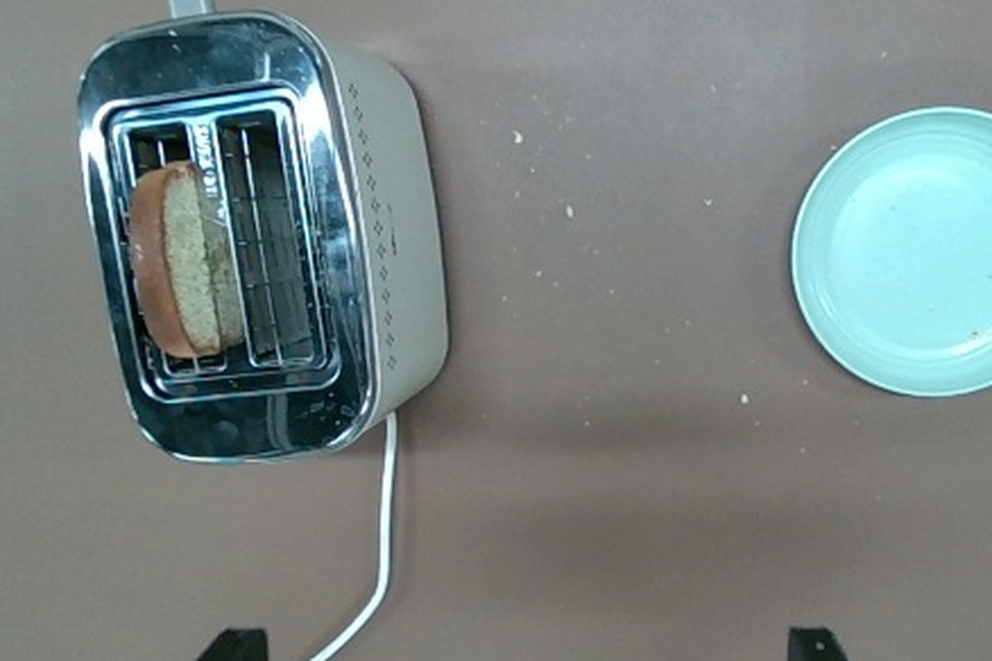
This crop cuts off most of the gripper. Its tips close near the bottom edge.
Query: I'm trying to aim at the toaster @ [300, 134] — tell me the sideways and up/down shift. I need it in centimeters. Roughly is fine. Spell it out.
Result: fourteen centimetres to the left; thirteen centimetres up
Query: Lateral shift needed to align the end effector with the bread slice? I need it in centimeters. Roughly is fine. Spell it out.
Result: nineteen centimetres to the left
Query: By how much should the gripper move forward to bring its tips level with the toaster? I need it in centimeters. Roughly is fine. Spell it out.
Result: thirty-two centimetres
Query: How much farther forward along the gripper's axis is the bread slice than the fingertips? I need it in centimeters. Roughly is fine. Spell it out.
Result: twenty-nine centimetres
